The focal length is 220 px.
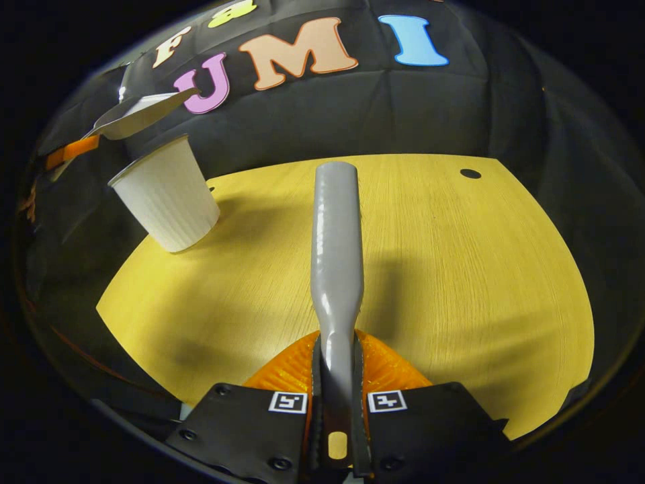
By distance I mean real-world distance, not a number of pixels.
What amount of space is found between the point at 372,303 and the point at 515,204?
0.305 meters

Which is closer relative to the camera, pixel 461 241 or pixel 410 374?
pixel 410 374

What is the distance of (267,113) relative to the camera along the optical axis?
1.548 feet

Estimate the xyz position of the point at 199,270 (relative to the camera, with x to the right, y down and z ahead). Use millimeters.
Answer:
(-178, 42, 282)

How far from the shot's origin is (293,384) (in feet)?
0.242

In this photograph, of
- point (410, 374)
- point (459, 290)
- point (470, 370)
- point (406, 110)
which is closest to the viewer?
point (410, 374)

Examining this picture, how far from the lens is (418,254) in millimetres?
222

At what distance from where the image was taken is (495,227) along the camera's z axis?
0.741 ft

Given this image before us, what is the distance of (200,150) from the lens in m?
0.593

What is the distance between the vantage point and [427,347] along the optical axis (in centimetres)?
14.3

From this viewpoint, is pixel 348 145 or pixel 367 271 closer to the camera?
pixel 367 271

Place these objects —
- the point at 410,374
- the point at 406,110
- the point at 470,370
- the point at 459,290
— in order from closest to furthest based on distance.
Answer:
the point at 410,374, the point at 470,370, the point at 459,290, the point at 406,110

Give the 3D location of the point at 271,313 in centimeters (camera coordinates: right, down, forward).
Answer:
(-5.1, 7.9, 20.4)

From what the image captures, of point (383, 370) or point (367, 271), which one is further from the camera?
point (367, 271)

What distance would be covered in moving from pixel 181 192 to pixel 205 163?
0.436 meters

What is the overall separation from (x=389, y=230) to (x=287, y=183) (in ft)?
0.838

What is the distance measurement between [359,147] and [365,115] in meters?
0.100

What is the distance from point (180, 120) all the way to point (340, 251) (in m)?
0.793

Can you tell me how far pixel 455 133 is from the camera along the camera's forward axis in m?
0.415

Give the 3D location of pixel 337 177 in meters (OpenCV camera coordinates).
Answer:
(0.010, -0.049, 0.142)

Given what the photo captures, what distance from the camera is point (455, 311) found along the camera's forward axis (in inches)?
6.37

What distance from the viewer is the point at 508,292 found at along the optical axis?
0.516 feet

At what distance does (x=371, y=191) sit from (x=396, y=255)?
151 mm
